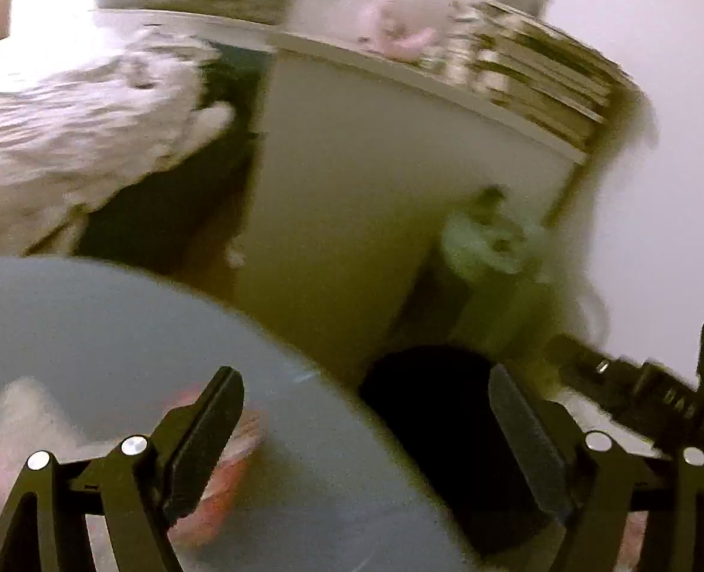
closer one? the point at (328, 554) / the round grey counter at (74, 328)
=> point at (328, 554)
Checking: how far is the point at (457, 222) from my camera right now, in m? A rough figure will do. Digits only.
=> 0.56
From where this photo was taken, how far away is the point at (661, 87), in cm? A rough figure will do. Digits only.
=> 41
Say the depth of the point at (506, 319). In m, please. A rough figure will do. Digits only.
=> 0.54
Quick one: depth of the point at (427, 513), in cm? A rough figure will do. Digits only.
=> 21
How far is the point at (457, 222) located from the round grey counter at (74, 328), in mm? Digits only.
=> 526
